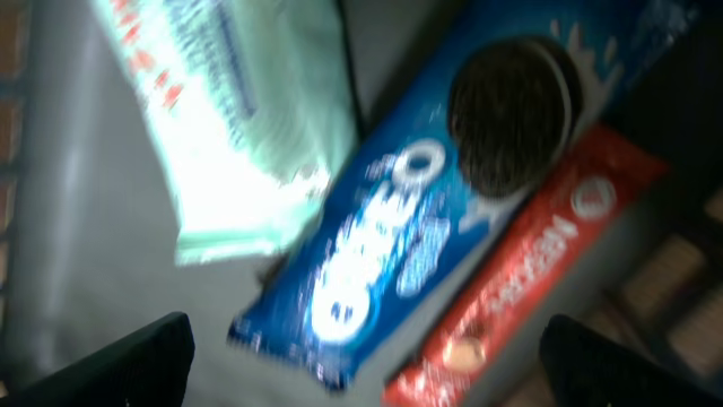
1. Which one, the mint-green packet at pixel 234,63 or the blue Oreo pack, is farther from the gripper's fingertips?
mint-green packet
2. The location of the blue Oreo pack at pixel 408,221: how do I move the red packet at pixel 606,171 there, using the camera's left/right, up/down and forward/back? Use inches.
left 2.6, down 0.6, forward 0.0
